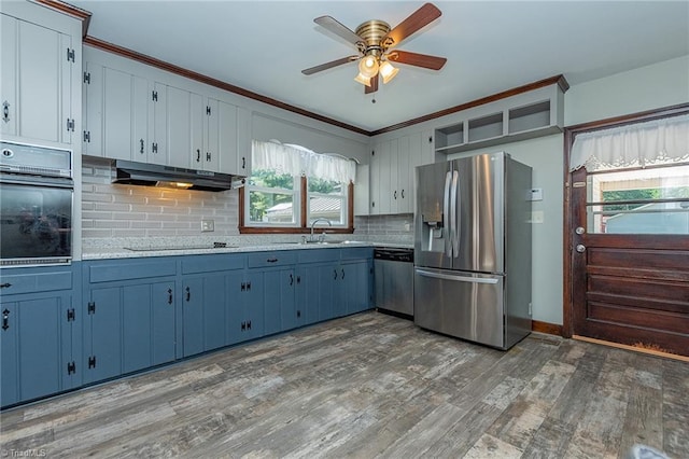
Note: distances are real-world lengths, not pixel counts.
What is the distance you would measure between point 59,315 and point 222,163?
1801mm

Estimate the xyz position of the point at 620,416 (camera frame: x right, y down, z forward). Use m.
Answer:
(1.67, 1.13, 2.03)

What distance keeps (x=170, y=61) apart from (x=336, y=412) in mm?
3103

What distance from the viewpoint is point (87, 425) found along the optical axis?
1924 millimetres

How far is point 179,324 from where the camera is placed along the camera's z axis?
8.98 feet

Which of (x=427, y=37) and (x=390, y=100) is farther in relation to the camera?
(x=390, y=100)

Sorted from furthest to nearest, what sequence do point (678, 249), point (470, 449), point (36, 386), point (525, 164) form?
point (525, 164) > point (678, 249) > point (36, 386) > point (470, 449)

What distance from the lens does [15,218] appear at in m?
2.03

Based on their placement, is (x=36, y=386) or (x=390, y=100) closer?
(x=36, y=386)

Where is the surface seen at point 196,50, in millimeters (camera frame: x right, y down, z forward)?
(-1213, -1469, 2752)

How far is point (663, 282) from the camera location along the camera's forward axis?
9.71 ft

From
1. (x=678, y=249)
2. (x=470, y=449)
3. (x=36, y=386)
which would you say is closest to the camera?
(x=470, y=449)

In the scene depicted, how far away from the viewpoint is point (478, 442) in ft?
5.88

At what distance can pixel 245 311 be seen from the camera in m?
3.16

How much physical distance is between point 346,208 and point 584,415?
370cm

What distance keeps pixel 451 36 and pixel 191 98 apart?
2340 millimetres

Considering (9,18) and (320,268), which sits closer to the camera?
(9,18)

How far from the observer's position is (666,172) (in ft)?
9.71

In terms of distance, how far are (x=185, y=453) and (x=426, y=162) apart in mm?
3808

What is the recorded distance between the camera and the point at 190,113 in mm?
3141

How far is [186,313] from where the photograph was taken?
109 inches

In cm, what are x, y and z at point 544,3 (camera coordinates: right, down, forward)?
(129, -146, 217)

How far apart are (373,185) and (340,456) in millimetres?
3795
